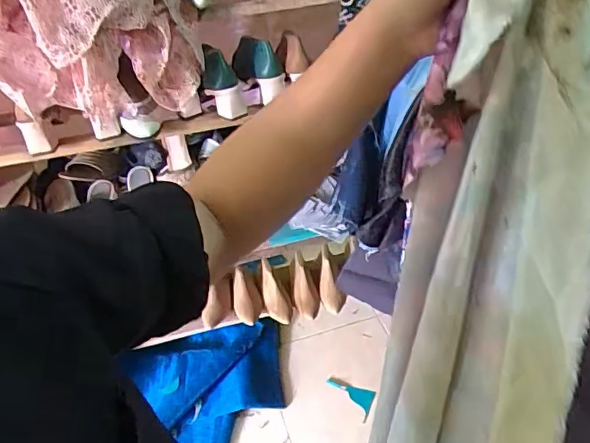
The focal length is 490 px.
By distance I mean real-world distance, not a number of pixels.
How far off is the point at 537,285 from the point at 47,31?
743mm

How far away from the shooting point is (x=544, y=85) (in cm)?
27.4

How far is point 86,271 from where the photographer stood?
0.28m

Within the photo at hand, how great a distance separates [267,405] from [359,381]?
11.37 inches

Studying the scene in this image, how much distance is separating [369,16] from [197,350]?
1.34 m

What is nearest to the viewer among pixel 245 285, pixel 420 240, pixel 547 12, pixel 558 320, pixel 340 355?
pixel 547 12

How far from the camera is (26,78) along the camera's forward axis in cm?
81.4

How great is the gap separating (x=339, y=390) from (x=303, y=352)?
0.564 feet

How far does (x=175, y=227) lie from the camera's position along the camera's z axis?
336mm

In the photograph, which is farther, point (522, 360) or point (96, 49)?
point (96, 49)

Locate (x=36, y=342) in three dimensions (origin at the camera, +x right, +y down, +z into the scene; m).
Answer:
(-0.149, 0.070, 0.285)

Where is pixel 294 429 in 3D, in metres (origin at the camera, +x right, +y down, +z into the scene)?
(-0.003, 0.605, 1.436)

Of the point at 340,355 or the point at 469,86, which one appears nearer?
the point at 469,86

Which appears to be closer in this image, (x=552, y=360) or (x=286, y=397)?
(x=552, y=360)

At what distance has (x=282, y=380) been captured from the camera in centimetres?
151.4

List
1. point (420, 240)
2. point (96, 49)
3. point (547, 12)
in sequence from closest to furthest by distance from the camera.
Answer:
1. point (547, 12)
2. point (420, 240)
3. point (96, 49)

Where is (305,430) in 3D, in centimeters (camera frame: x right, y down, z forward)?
(2.9, 60.2, 142.0)

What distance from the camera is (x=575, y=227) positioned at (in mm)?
280

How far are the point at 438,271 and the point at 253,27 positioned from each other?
51.95 inches

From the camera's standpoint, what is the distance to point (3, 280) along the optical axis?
0.898 feet

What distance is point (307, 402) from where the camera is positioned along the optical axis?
1.49m

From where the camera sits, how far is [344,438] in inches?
54.40

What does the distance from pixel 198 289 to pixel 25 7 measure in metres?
0.60
